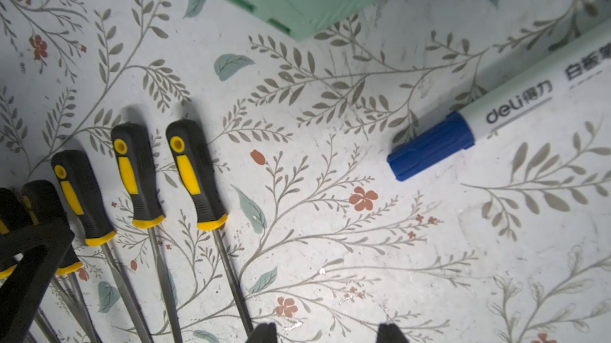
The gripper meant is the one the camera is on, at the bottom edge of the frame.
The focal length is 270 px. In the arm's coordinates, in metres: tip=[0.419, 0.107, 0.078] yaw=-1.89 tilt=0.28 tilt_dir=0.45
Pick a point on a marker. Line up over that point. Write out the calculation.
Marker: at (591, 56)
Going straight down, the gripper lands at: (355, 241)
Error right in the image ~ 0.090 m
Error up in the image ~ 0.091 m
Image right, in the arm's axes = (cos(yaw), sin(yaw)) = (cos(-1.89), sin(-1.89)) = (-0.314, -0.949)
Image up, in the arm's axes = (-sin(yaw), cos(yaw)) = (0.949, -0.314)
Move = error right * image right + error up * image up = 0.090 * (-0.314, -0.949) + 0.091 * (0.949, -0.314) = (0.058, -0.114) m
New position = tip + move = (0.419, 0.107) + (0.058, -0.114) = (0.477, -0.007) m
Distance to move = sqrt(0.058**2 + (-0.114)**2) = 0.128 m
Lined up already (within 0.02 m)? 0.128 >= 0.02, so no
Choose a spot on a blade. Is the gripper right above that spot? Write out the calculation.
Blade: at (164, 277)
Going straight down, the gripper lands at: (355, 241)
Error right in the image ~ -0.137 m
Error up in the image ~ -0.039 m
Image right, in the arm's axes = (cos(yaw), sin(yaw)) = (cos(-1.89), sin(-1.89)) = (-0.314, -0.949)
Image up, in the arm's axes = (-sin(yaw), cos(yaw)) = (0.949, -0.314)
Move = error right * image right + error up * image up = -0.137 * (-0.314, -0.949) + (-0.039) * (0.949, -0.314) = (0.006, 0.142) m
New position = tip + move = (0.419, 0.107) + (0.006, 0.142) = (0.425, 0.249) m
Distance to move = sqrt(0.006**2 + 0.142**2) = 0.142 m
Lined up (within 0.02 m)? 0.142 >= 0.02, so no
